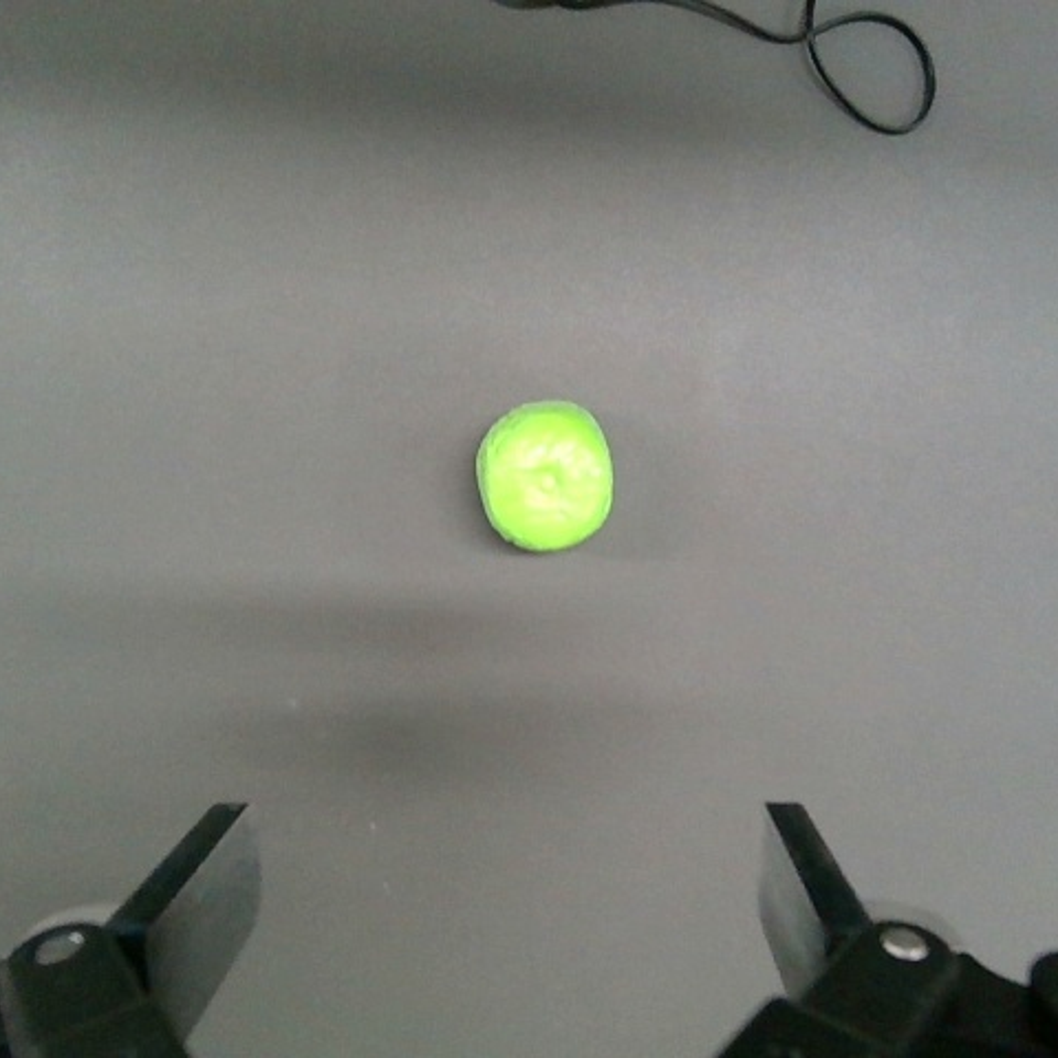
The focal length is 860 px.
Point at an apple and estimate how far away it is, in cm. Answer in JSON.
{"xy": [547, 472], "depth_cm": 38.6}
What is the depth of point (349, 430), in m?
0.451
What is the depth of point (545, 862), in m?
0.489
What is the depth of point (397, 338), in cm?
44.4
